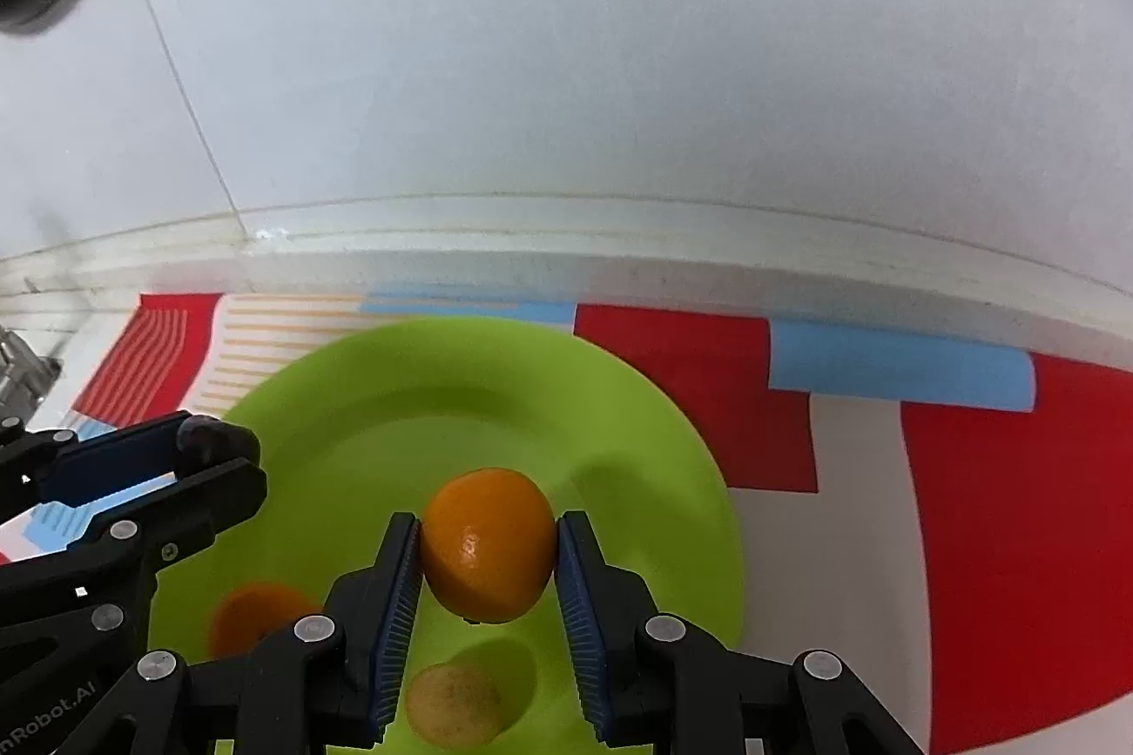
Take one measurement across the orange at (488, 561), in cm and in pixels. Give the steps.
Physical span ≈ 3.2 cm
Edge pixels: (488, 468), (488, 622)
Apparent span = 622 − 468 = 154 px
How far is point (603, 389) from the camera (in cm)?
19.7
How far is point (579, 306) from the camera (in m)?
0.231
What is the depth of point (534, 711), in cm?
13.7
